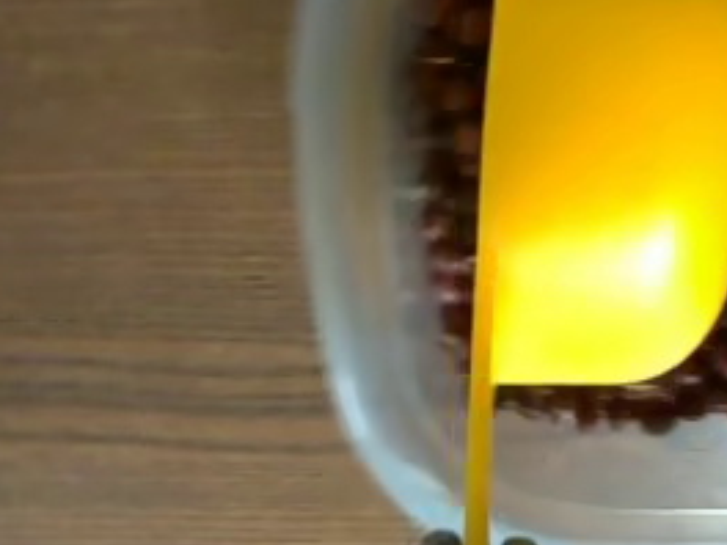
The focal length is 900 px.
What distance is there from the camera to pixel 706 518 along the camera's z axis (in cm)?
20.8

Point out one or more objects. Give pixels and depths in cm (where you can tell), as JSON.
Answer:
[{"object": "clear plastic tub", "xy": [722, 516]}, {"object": "yellow scoop", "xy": [620, 130], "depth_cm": 10.0}]

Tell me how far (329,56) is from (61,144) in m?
0.109

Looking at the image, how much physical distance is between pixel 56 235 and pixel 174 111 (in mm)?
42

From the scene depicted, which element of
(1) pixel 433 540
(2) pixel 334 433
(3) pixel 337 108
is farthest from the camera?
(2) pixel 334 433

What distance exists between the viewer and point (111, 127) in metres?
0.204

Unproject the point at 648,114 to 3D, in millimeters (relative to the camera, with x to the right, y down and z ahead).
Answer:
(33, -18, 100)

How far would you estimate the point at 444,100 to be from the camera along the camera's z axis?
137mm

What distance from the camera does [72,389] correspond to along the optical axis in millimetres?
227

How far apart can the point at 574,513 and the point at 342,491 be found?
0.187 feet

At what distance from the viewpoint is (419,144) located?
140 millimetres

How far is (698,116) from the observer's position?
0.101 metres

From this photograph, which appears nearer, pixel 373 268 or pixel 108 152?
pixel 373 268

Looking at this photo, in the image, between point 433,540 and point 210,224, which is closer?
point 433,540

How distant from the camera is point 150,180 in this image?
0.678ft

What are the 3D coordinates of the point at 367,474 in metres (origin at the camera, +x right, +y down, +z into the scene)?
(0.002, 0.049, 0.221)

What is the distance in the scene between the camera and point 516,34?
0.101 meters
